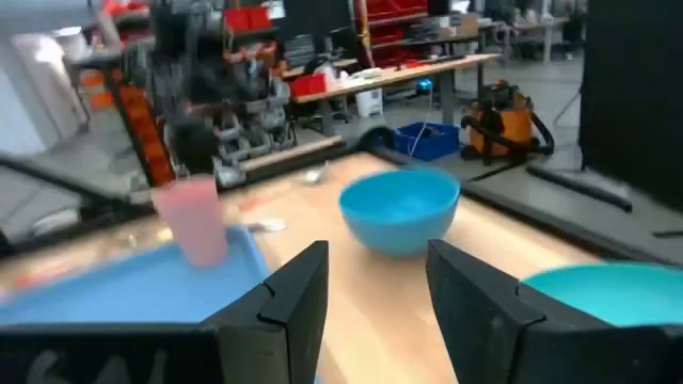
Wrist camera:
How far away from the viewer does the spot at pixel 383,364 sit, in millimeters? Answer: About 296 mm.
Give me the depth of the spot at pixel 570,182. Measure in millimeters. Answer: About 2117 mm.
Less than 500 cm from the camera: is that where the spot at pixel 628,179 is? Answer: Yep.
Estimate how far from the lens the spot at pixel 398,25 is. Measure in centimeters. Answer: About 370.1 cm.
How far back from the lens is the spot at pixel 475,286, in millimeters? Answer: About 74 mm.
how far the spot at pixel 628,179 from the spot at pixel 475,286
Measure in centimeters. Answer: About 248.9 cm.
